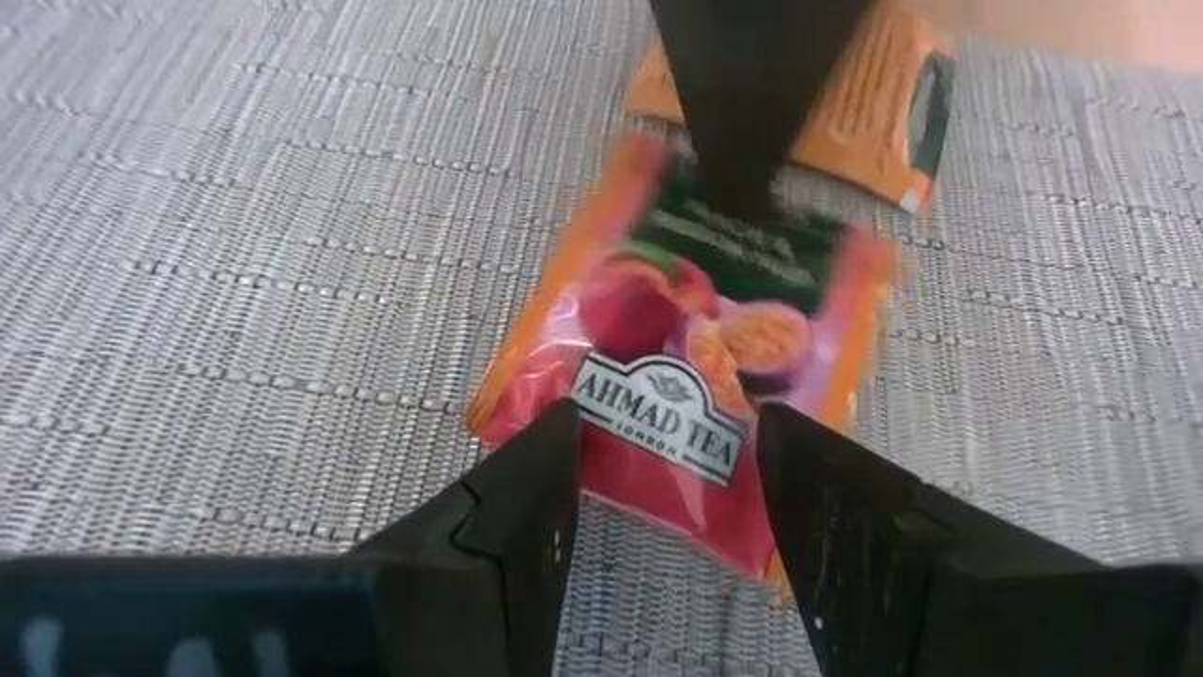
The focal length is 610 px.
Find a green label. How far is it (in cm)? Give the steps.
Pixel: (765, 262)
Edges: (653, 209), (830, 278)
Size in the image = sqrt((830 - 653)^2 + (278 - 209)^2) = 190 px
Physical size: about 3.7 cm
Distance = focal length * physical size / size in the image = 610 * 3.7 / 190 = 11.9 cm
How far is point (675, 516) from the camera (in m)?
0.10
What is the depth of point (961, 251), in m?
0.13
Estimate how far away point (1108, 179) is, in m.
0.14
